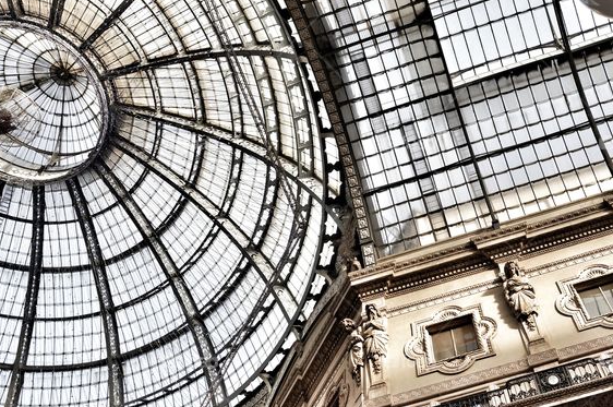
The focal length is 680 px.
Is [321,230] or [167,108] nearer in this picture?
[321,230]

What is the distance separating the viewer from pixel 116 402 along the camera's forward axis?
101ft

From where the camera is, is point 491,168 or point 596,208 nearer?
point 596,208

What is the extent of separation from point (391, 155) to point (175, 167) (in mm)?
10267

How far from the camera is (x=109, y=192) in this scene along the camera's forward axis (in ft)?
100

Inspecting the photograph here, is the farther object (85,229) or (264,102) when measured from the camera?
(85,229)

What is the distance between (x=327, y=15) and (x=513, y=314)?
35.5 feet

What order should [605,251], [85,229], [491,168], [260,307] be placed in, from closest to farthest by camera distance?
[605,251]
[491,168]
[260,307]
[85,229]

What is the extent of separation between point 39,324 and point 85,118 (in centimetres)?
954

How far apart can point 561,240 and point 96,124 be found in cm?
2021

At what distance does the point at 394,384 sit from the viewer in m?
16.1

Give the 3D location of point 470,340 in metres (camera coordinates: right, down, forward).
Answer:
(4.08, 3.41, 16.69)

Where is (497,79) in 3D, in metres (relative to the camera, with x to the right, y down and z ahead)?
(6.25, -4.06, 21.50)

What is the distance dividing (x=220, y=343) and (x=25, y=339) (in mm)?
9771

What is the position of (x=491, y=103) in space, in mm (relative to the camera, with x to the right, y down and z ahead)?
(6026, -3269, 21506)

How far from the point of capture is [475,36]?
21374 mm

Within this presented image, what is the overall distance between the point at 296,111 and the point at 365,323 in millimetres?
8151

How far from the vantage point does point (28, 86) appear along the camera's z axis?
98.2ft

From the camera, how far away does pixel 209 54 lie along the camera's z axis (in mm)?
23876

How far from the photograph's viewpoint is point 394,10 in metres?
21.2

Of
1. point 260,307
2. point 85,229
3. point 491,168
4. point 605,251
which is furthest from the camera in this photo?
point 85,229

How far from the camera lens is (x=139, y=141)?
2890 centimetres

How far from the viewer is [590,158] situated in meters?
20.2
